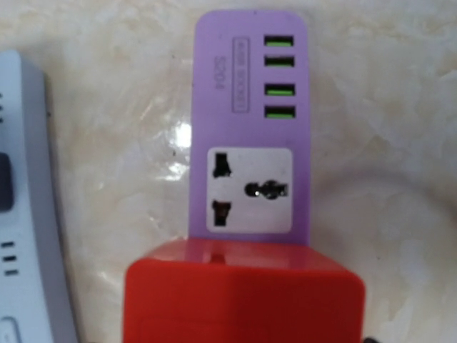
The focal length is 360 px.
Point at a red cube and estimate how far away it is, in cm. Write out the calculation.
Pixel: (242, 299)
Edges: (124, 290), (365, 290)
Apparent size = 365 - 124 = 241 px
Real size ≈ 5.6 cm
Depth = focal length * real size / apparent size = 360 * 5.6 / 241 = 8.4 cm
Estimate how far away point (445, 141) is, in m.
0.172
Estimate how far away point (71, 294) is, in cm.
17.3
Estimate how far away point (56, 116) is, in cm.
18.1
